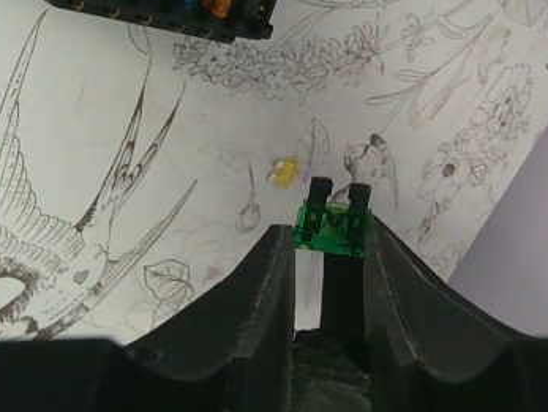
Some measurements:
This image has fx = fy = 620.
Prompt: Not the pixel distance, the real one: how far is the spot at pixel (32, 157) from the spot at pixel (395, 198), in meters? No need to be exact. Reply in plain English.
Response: The actual distance between the spot at pixel (32, 157) and the spot at pixel (395, 198) is close to 0.32 m.

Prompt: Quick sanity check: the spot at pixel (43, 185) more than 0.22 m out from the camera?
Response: yes

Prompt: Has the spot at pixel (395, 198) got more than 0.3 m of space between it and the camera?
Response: yes

